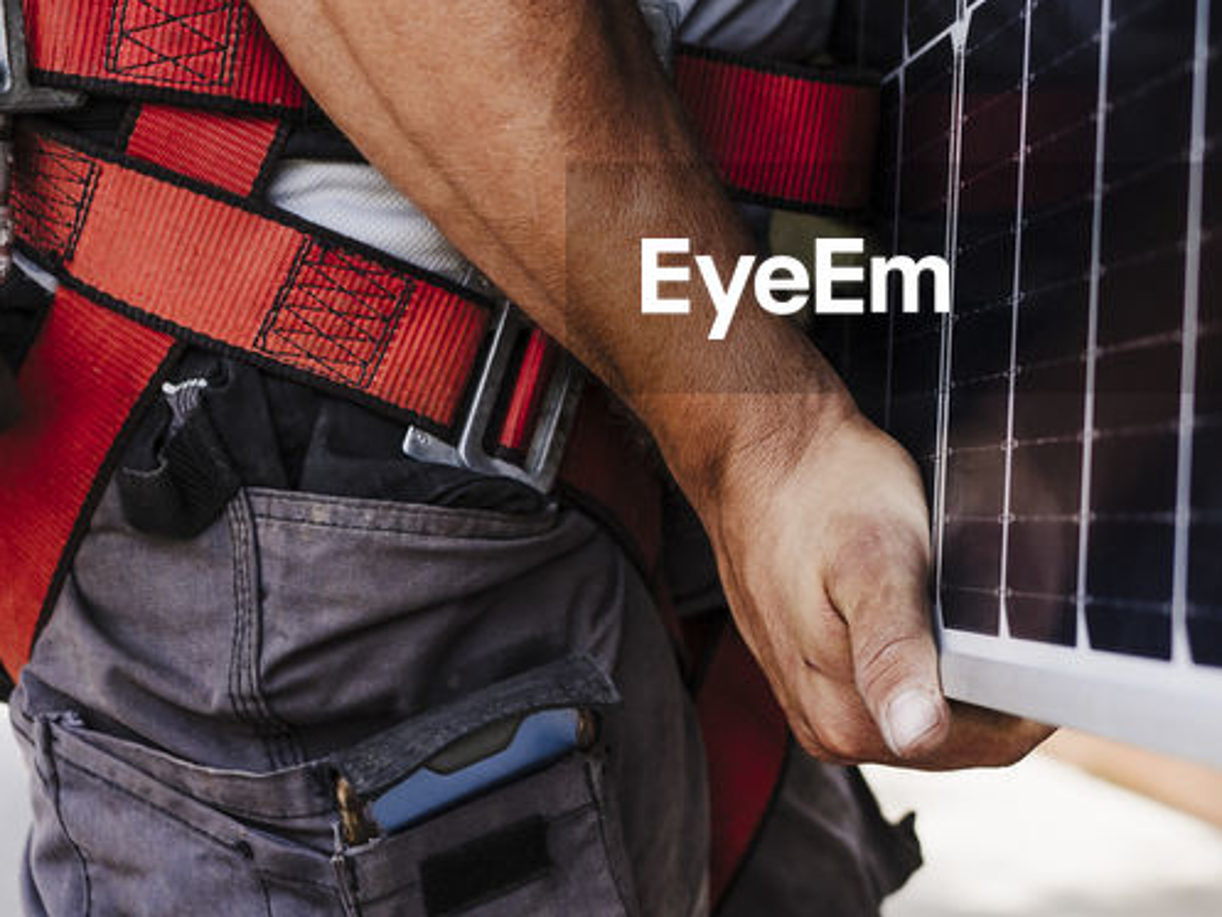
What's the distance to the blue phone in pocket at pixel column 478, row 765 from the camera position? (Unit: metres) around 0.822 m
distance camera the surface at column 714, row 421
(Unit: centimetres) around 78.0 cm
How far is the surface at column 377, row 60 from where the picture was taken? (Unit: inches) around 29.8 in
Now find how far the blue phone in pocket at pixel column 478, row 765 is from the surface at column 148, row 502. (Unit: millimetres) around 98 mm
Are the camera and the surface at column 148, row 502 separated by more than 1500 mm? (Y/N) N
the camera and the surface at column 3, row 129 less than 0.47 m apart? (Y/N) N
